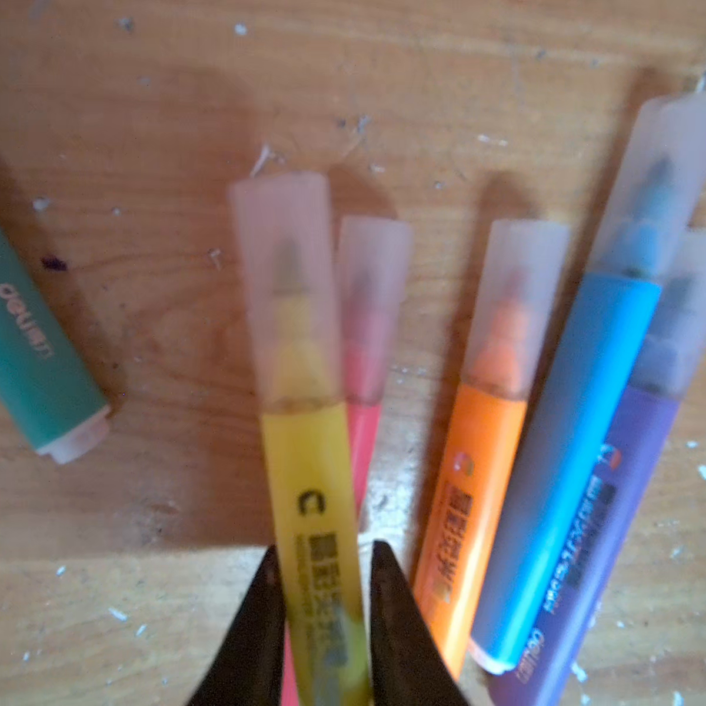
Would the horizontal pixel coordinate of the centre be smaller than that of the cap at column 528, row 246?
Yes.

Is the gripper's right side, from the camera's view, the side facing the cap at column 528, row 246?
Yes.

